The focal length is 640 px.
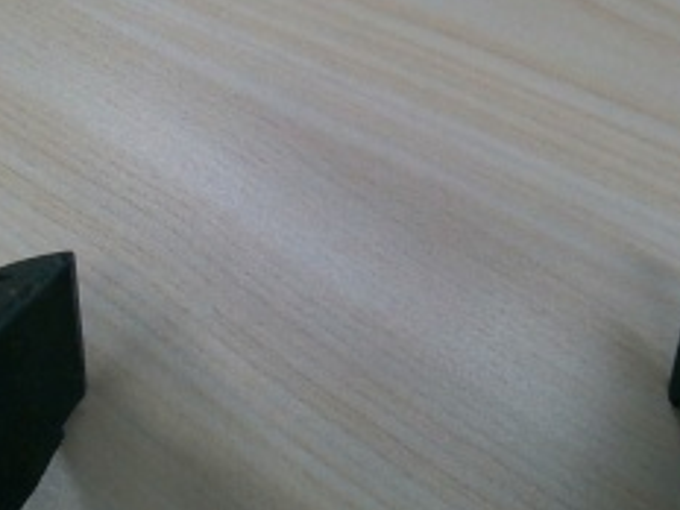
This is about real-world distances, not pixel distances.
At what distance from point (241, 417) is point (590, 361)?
5.6 cm

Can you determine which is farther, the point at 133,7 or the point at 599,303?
the point at 133,7

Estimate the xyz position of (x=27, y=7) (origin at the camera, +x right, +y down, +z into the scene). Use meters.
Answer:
(-0.067, -0.053, 0.131)

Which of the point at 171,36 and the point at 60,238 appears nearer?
the point at 60,238

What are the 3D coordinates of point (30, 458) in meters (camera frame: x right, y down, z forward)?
(-0.034, 0.023, 0.070)

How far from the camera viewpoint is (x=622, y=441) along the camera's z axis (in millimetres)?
100

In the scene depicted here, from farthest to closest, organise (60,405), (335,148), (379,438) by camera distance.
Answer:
(335,148), (379,438), (60,405)

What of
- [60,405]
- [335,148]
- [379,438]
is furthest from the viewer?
[335,148]

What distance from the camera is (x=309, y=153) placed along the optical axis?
4.66 inches

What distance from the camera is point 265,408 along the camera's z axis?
99 mm

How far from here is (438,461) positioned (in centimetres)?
9.7

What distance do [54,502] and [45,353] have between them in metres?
0.03

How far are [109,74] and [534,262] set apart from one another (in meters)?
0.09

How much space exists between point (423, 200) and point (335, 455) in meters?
0.05

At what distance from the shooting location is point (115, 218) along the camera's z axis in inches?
4.36

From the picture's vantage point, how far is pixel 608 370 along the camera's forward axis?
104 mm

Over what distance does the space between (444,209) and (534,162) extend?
21 millimetres

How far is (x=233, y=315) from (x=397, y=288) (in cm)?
2.8

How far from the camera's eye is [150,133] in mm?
119

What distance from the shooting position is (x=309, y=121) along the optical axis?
0.12 meters

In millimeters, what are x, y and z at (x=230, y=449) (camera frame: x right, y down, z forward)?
(-17, 29, 96)

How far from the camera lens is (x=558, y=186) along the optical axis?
0.388 ft

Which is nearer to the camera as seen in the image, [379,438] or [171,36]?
[379,438]
